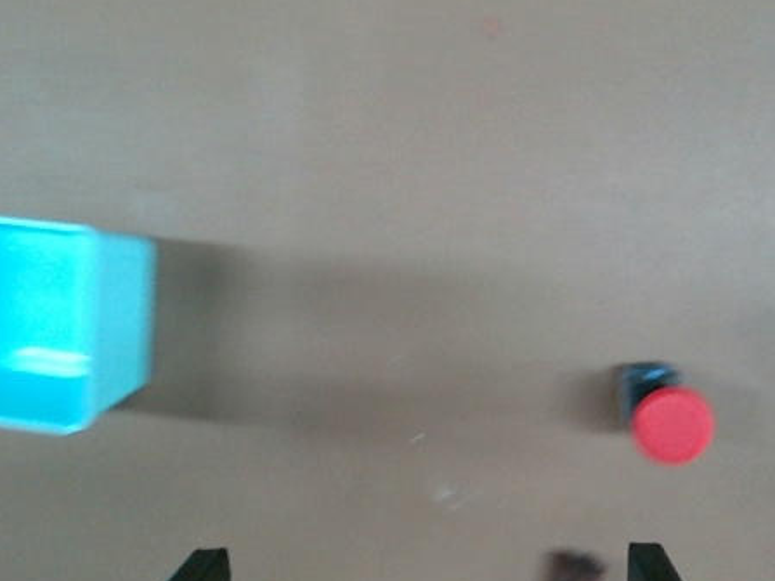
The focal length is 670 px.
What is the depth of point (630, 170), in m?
0.394
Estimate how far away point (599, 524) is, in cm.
42.1
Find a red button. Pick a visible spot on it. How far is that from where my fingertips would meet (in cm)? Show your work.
Where the fingertips would meet: at (433, 561), depth ~ 16.4 cm
Red button: at (671, 420), depth ~ 33.4 cm
Forward = object depth - fingertip depth = 33.4 - 16.4 = 17.0 cm
Right of the fingertips ~ 10.8 cm
Down from the fingertips ~ -0.6 cm
Straight-line distance = sqrt(forward**2 + right**2 + down**2) = sqrt(17.0**2 + 10.8**2 + (-0.6)**2) = 20.1 cm
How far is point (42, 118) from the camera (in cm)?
40.6
